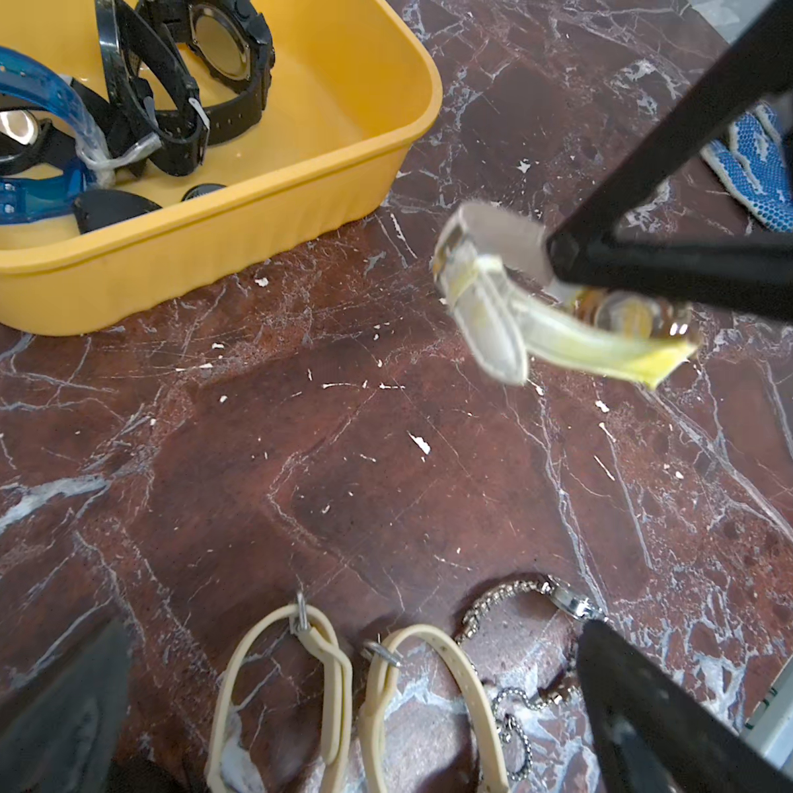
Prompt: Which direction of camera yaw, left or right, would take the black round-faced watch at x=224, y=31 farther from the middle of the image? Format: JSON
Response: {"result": "right"}

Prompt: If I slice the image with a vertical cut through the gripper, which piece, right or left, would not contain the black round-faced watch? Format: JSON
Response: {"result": "right"}

